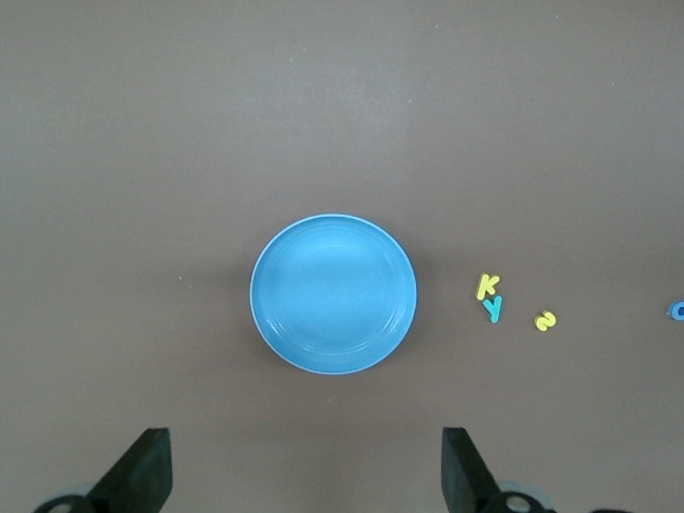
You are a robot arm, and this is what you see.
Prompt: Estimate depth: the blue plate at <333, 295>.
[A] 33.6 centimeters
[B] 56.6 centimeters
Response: B

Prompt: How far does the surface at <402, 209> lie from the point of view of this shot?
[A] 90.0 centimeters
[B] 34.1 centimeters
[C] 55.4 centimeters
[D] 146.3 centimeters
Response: C

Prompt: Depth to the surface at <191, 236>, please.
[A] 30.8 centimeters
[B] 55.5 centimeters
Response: B

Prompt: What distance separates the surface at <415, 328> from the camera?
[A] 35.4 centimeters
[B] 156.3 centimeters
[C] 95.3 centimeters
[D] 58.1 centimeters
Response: D

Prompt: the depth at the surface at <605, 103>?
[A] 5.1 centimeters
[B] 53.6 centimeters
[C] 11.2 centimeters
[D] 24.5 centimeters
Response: B

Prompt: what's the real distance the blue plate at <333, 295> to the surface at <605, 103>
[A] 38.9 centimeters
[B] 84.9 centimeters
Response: A

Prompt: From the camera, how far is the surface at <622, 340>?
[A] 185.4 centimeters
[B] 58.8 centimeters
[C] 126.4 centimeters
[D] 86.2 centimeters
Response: B

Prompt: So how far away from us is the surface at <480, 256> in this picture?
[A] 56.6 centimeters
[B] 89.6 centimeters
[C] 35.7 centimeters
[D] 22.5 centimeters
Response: A

